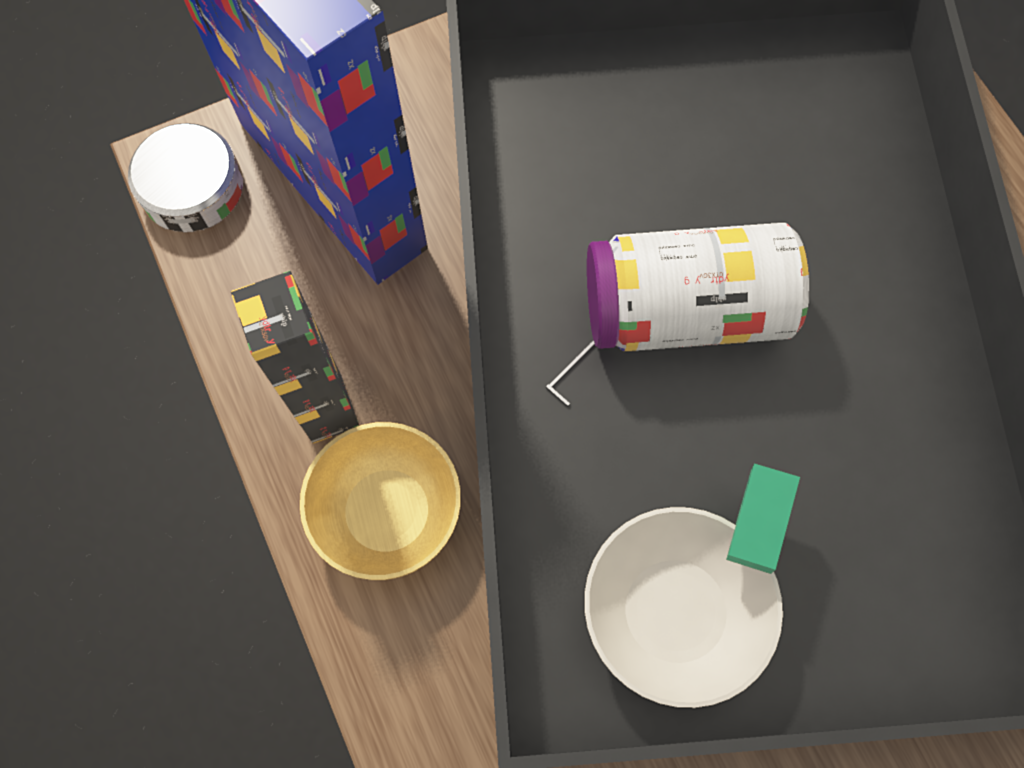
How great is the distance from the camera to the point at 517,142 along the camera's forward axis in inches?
33.69

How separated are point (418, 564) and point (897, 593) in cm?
33.9

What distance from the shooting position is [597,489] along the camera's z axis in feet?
2.479

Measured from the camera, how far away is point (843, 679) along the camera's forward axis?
2.325ft

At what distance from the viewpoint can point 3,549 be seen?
1.574 m

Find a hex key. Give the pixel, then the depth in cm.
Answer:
(565, 372), 78.3 cm

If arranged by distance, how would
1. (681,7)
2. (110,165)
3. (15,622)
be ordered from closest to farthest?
(681,7) → (15,622) → (110,165)

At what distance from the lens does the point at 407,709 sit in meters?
0.708

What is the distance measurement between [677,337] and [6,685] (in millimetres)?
1247

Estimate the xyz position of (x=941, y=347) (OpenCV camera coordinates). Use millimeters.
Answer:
(330, -28, 790)

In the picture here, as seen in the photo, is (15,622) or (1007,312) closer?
(1007,312)

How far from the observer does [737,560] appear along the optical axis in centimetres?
68.7

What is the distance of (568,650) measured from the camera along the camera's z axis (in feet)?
2.353

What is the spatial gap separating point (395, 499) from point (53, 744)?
3.350 ft

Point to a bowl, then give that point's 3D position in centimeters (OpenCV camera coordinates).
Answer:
(681, 609), at (11.9, 15.9, 72.2)

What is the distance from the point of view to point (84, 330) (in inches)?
66.72

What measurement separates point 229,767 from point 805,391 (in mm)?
1074

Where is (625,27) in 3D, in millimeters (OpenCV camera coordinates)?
(98, -309, 890)

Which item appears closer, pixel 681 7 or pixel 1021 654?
pixel 1021 654
